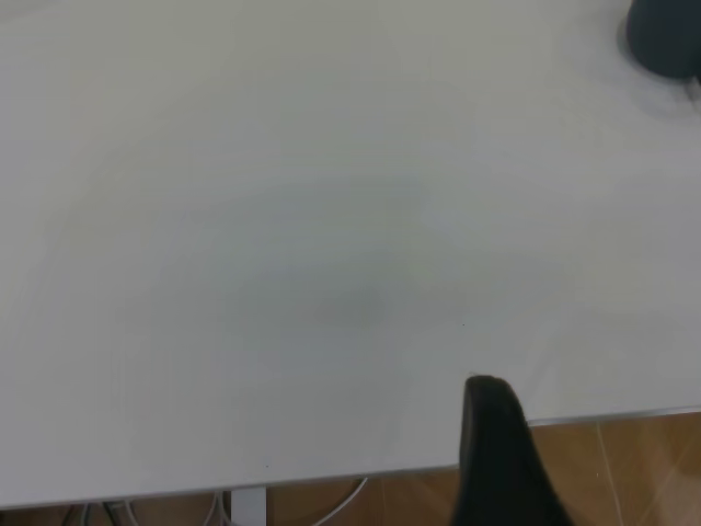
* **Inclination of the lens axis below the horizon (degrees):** 65 degrees
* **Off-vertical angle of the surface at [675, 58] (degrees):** 3 degrees
